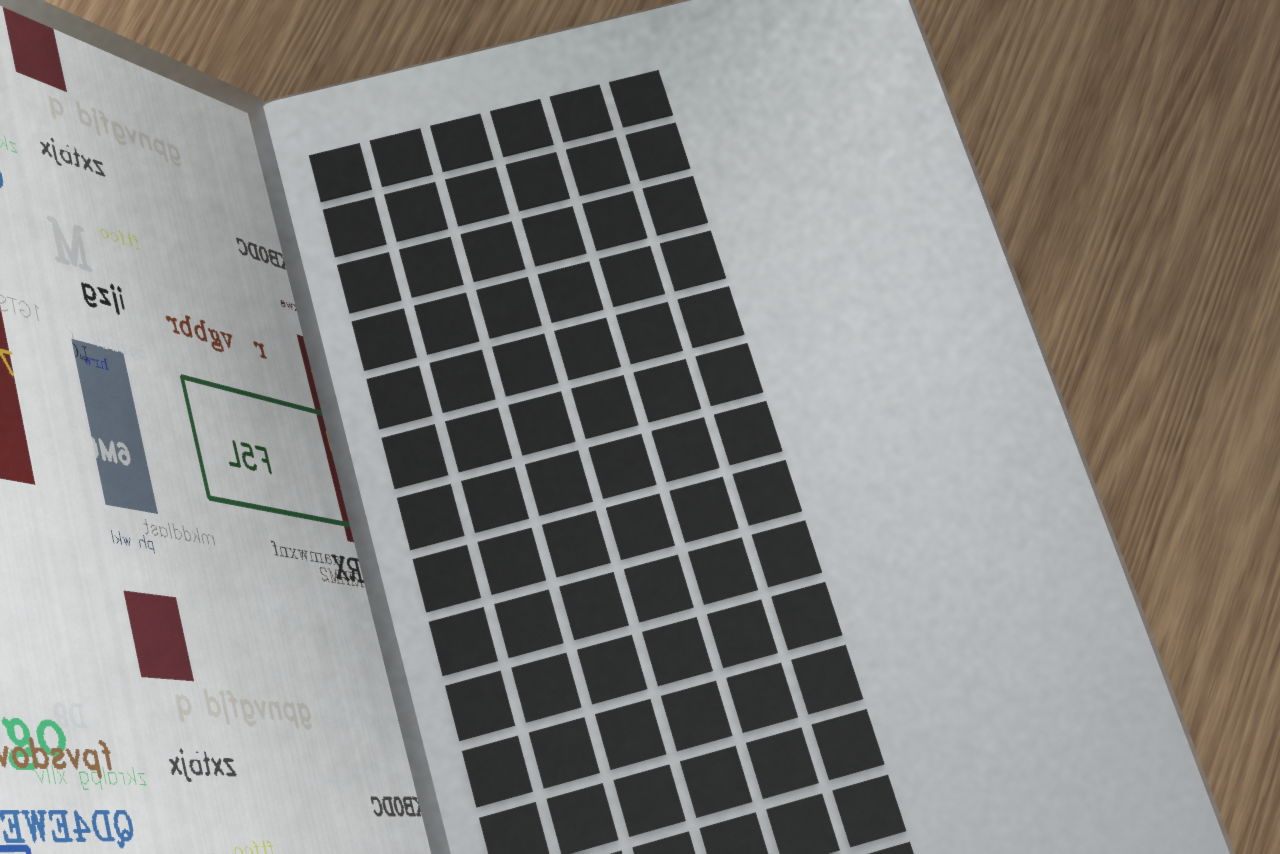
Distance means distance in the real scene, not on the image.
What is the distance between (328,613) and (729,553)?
0.115 m

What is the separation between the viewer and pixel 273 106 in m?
0.643

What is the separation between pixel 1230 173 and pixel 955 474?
0.460 ft

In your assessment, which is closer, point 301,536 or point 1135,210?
point 301,536

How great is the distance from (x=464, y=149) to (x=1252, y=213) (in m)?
0.245

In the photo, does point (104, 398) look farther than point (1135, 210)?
No

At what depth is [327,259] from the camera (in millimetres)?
626

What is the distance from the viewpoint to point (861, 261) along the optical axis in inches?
24.72

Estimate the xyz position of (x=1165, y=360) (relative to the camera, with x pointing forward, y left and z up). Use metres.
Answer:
(0.631, -0.159, 0.020)

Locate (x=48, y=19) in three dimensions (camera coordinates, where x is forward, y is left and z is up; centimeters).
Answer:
(56.6, 16.0, 11.0)

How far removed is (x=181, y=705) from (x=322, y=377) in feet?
0.457

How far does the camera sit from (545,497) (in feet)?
1.968

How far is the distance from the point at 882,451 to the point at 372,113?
0.188 m

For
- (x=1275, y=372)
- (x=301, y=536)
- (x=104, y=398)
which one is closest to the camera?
(x=104, y=398)

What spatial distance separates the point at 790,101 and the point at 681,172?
4.2 cm

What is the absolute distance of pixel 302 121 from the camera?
0.642 metres

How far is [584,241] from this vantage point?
2.063ft

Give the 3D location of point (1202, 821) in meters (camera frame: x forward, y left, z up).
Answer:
(0.571, -0.154, -0.108)

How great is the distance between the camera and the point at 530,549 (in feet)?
1.950

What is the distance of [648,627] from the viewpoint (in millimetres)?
588

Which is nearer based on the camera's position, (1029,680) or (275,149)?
(1029,680)

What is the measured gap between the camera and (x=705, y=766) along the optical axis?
57.4 centimetres

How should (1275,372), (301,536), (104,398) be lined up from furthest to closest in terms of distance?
(1275,372)
(301,536)
(104,398)
